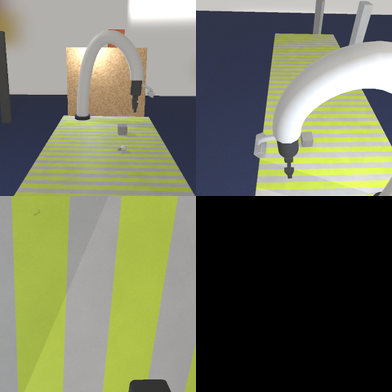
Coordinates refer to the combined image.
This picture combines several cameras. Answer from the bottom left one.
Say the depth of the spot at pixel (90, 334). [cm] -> The spot at pixel (90, 334) sits about 19 cm away.
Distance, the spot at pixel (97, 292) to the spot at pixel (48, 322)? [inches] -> They're about 1 in apart.
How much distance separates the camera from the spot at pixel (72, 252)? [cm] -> About 17 cm.
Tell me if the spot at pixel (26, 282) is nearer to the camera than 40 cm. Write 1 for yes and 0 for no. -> 1
